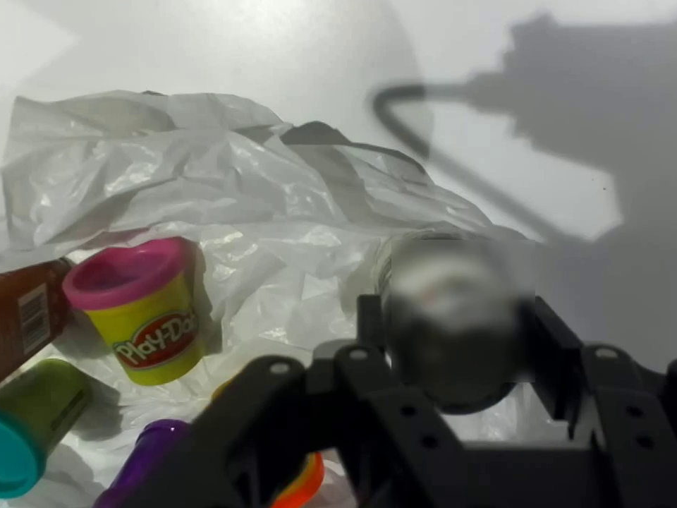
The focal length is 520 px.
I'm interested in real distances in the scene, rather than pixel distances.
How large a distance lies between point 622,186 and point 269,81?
15.2 cm

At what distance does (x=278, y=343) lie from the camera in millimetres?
256

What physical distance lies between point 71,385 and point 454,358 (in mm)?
220

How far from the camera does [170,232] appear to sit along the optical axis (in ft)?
0.78

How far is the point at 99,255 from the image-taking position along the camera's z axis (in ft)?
0.79

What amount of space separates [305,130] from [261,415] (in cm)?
14.4

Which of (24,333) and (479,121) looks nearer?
(479,121)

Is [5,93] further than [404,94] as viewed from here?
Yes

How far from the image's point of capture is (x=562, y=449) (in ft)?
0.31

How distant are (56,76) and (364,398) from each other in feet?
0.69

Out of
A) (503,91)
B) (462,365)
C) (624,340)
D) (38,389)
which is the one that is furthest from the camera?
(38,389)

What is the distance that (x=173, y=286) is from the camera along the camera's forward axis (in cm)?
22.6

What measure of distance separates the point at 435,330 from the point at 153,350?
0.437ft

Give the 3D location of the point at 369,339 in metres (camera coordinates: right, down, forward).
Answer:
(0.008, 0.023, 0.135)

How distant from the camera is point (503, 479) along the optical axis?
0.283ft

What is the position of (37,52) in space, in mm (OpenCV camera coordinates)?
(-129, -87, 228)

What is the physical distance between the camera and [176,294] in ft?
0.75

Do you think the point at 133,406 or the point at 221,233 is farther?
the point at 133,406

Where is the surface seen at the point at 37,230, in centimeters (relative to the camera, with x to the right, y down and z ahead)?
(-11.6, -0.9, 20.4)

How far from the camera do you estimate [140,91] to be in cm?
22.7

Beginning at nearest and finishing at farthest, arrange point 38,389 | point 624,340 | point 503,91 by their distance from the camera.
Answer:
1. point 503,91
2. point 624,340
3. point 38,389

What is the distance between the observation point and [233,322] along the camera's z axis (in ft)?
0.85

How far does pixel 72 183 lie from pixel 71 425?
14.9cm
